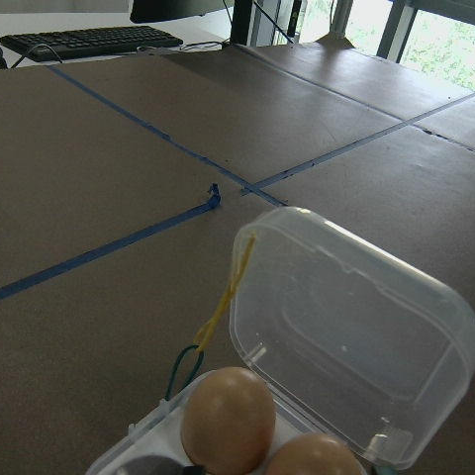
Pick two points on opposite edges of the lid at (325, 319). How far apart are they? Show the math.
Physical size ≈ 10.6 cm
Edge pixels: (233, 260), (456, 404)
Size in the image = √((456 − 233)² + (404 − 260)²) = 265 px
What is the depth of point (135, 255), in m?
0.360
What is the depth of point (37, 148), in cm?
46.7
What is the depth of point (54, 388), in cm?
25.5
